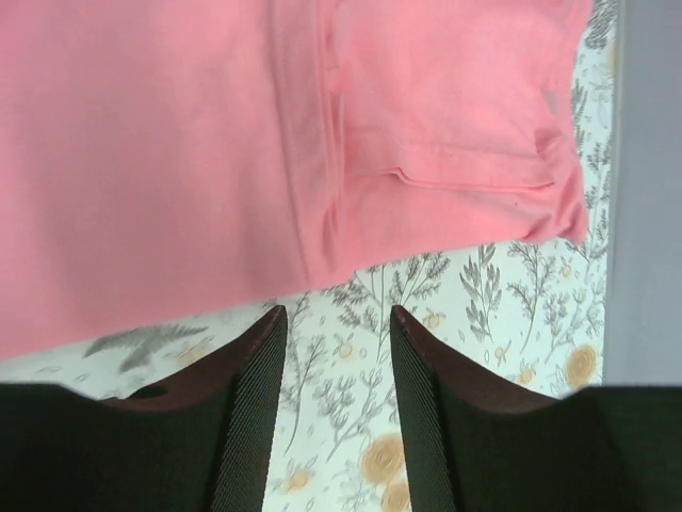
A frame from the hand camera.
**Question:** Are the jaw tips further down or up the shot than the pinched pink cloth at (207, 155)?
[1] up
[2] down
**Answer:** [2] down

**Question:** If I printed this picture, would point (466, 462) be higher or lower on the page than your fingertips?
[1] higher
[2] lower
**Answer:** [2] lower

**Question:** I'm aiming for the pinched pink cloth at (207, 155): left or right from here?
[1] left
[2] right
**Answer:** [1] left

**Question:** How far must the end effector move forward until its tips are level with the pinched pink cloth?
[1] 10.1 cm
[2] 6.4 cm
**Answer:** [1] 10.1 cm

